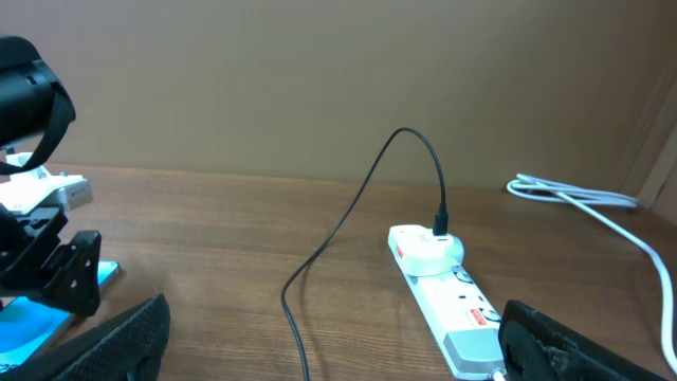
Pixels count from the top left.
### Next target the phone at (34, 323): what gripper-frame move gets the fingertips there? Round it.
26 cm left, 16 cm down, 15 cm forward

